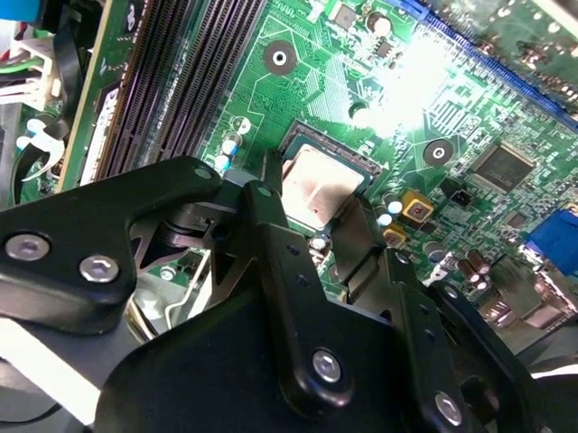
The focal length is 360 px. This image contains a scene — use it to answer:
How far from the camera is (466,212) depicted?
0.164 meters

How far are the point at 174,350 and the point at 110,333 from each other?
0.64 inches

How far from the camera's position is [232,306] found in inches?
2.90

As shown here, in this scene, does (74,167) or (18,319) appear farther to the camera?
(74,167)

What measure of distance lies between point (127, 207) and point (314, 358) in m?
0.054

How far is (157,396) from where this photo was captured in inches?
2.05

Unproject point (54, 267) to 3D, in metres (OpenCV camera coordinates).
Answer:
(-0.041, 0.009, 0.062)

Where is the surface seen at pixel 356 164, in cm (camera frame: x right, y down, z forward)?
(2.8, -2.1, 14.9)

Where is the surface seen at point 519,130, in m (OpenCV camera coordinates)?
(0.093, -0.034, 0.142)

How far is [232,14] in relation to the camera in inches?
4.68

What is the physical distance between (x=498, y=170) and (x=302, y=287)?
0.118 meters

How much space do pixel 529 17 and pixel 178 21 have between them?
10.1 cm

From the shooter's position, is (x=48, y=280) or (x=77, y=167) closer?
(x=48, y=280)

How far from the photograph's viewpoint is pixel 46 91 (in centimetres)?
11.3

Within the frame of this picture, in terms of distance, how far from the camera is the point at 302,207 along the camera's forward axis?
0.157m

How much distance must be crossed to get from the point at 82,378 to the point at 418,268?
0.160 metres

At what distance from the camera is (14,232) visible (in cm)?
6.4

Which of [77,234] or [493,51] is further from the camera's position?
[493,51]

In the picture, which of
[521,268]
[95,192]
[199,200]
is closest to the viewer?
[95,192]

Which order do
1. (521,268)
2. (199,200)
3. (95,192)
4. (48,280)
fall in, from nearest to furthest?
(48,280) < (95,192) < (199,200) < (521,268)

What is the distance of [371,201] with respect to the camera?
0.161 m

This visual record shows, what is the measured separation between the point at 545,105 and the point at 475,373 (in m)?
0.097

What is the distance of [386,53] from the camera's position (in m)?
0.127
